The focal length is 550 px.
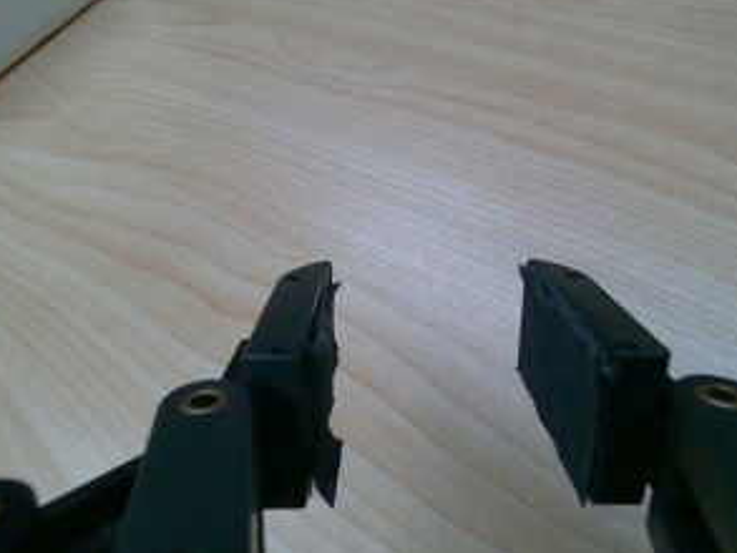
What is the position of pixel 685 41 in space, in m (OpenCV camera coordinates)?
(0.116, -0.086, 0.194)

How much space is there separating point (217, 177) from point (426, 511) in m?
0.157

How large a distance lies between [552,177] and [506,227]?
24 millimetres

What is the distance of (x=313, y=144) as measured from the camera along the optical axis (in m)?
0.222

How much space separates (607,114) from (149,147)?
7.76 inches

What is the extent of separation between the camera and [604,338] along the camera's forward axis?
0.071 metres

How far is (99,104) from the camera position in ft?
0.950

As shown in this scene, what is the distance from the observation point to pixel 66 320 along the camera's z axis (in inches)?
8.29

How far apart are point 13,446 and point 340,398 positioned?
4.57 inches

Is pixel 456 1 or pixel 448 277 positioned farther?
pixel 456 1

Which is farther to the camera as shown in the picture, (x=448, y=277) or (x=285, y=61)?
(x=285, y=61)

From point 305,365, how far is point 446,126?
15.3 centimetres

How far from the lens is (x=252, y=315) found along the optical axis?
18.6 cm

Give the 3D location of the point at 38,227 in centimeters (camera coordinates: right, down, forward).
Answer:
(-14.8, -2.2, 24.7)

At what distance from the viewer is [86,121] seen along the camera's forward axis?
283mm

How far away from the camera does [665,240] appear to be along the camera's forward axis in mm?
156

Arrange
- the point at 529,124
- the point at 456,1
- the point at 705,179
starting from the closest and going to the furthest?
the point at 705,179
the point at 529,124
the point at 456,1

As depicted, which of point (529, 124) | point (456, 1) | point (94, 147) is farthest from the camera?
point (94, 147)

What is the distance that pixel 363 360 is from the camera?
0.164 metres

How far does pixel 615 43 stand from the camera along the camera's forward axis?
203 millimetres

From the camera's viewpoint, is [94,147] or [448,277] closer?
[448,277]

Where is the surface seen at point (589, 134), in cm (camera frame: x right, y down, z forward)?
(7.6, -4.9, 18.4)

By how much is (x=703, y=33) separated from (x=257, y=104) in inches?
7.12
